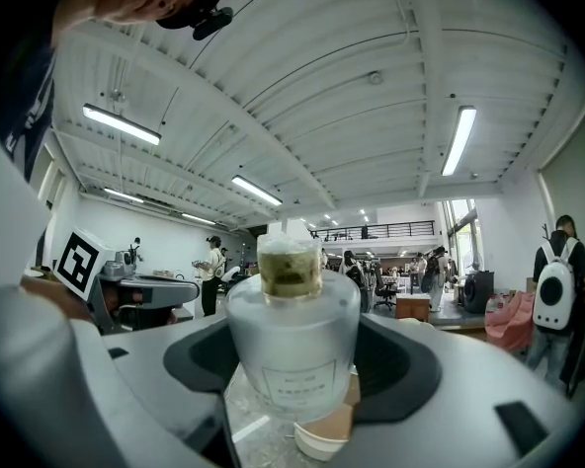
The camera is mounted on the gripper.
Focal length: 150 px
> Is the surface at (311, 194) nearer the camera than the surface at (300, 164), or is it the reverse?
the surface at (300, 164)
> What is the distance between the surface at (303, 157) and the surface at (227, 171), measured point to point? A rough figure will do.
~5 ft
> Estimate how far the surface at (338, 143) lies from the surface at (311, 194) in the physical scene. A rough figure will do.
~5 ft
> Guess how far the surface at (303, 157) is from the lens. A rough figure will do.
~7 ft
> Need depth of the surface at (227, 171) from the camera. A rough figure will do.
~9 ft
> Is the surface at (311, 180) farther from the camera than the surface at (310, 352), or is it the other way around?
the surface at (311, 180)
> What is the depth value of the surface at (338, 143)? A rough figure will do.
~6 ft
